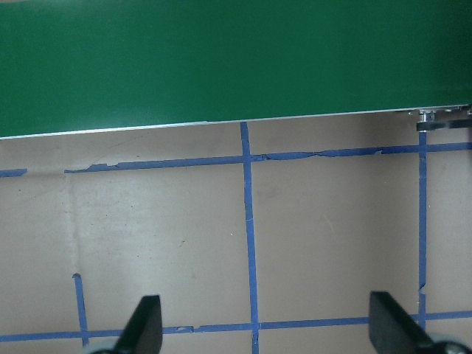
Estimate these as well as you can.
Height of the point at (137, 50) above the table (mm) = 72
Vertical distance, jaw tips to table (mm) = 310
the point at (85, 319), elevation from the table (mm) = 0
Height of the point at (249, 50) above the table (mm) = 73
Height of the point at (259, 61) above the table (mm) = 73
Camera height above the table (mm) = 462
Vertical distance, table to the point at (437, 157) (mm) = 0
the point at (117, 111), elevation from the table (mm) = 73
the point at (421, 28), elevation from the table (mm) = 71
